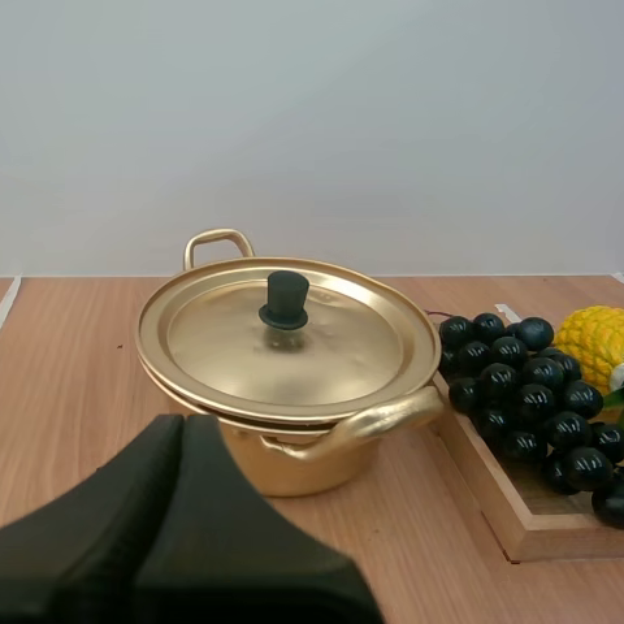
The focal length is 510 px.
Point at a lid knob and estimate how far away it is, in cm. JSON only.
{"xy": [287, 286], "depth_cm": 27.4}
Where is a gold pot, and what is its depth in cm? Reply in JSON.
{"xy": [311, 358], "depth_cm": 26.2}
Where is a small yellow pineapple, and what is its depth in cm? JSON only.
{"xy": [597, 334], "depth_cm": 32.0}
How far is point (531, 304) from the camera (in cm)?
47.3
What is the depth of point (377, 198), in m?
0.469
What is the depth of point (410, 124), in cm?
43.4
